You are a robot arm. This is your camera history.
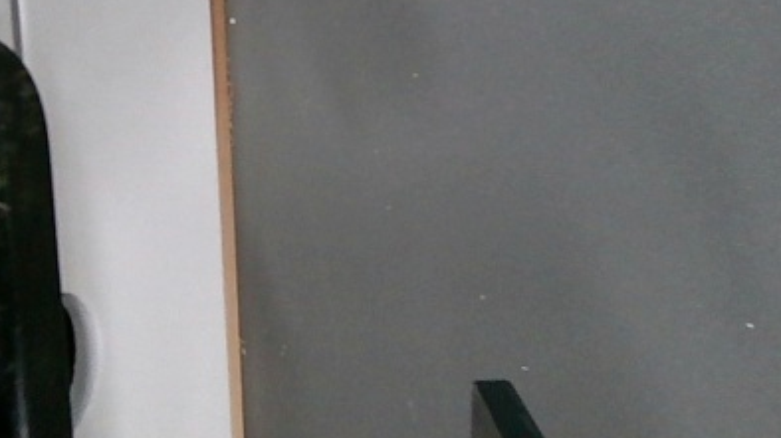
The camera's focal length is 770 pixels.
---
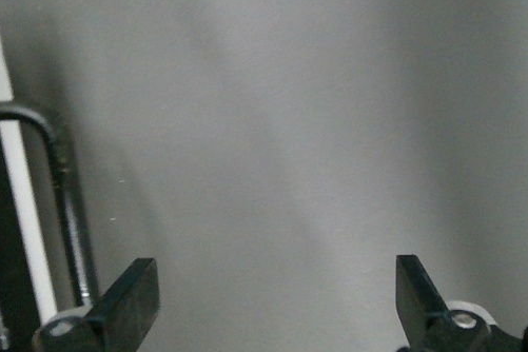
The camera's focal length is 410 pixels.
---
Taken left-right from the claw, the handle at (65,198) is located 3.7 in to the left.
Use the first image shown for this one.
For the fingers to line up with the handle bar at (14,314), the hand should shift 1.5 in to the left.
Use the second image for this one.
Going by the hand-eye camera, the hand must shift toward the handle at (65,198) up.
